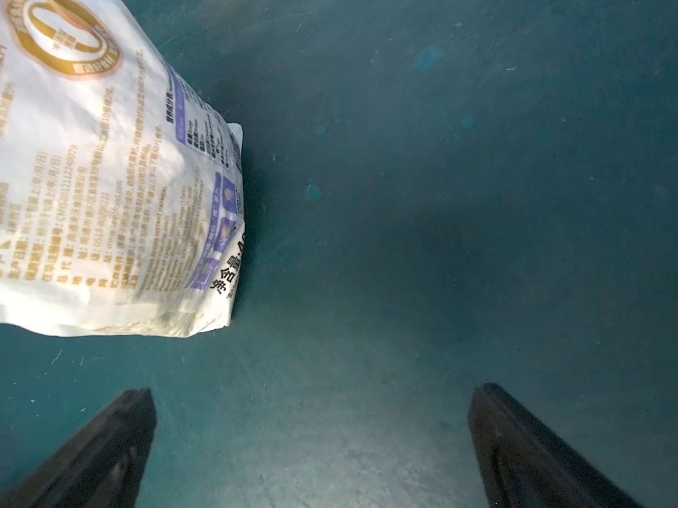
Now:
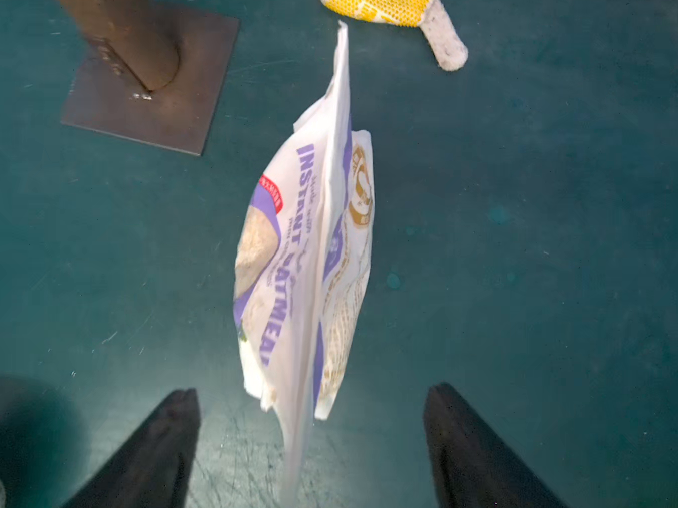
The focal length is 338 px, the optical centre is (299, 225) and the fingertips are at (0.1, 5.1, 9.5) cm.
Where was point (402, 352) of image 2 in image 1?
[342, 273]
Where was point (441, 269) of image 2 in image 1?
[368, 154]
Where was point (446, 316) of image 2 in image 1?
[389, 207]
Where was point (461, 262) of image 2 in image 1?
[393, 135]
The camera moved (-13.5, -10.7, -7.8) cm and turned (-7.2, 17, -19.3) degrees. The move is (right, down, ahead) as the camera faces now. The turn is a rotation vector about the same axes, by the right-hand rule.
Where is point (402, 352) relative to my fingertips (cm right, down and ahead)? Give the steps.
In image 1: (342, 273)
Lens distortion: small
With the camera's turn undone = (342, 273) rotated by (7.2, -17, 19.3) degrees = (231, 226)
Disparity in x = 231 − 402 = -171 px
Pixels from centre = 231 − 299 = -68 px
Depth = (focal length × move right − pixels from centre × move ahead) ÷ disparity = (338 × (-13.5) − (-68) × (-7.8)) ÷ (-171) = (-4563 − 530.4) ÷ (-171) = -5093.4 ÷ (-171) = 29.8 cm
Right of the camera ≈ 9.1 cm
Down from the camera ≈ 10.5 cm
Offset = (right, down, depth) − fingertips = (9.1, 10.5, 29.8) − (0.1, 5.1, 9.5) = (9.0, 5.4, 20.3) cm
Is that point where the fingertips would close? no
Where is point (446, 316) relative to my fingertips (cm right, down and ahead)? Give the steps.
In image 1: (389, 207)
Lens distortion: small
With the camera's turn undone = (389, 207) rotated by (7.2, -17, 19.3) degrees = (297, 179)
Disparity in x = 297 − 446 = -149 px
Pixels from centre = 297 − 299 = -2 px
Depth = (focal length × move right − pixels from centre × move ahead) ÷ disparity = (338 × (-13.5) − (-2) × (-7.8)) ÷ (-149) = (-4563 − 15.6) ÷ (-149) = -4578.6 ÷ (-149) = 30.7 cm
Right of the camera ≈ 13.4 cm
Down from the camera ≈ 7.8 cm
Offset = (right, down, depth) − fingertips = (13.4, 7.8, 30.7) − (0.1, 5.1, 9.5) = (13.3, 2.7, 21.2) cm
Is that point where the fingertips would close? no
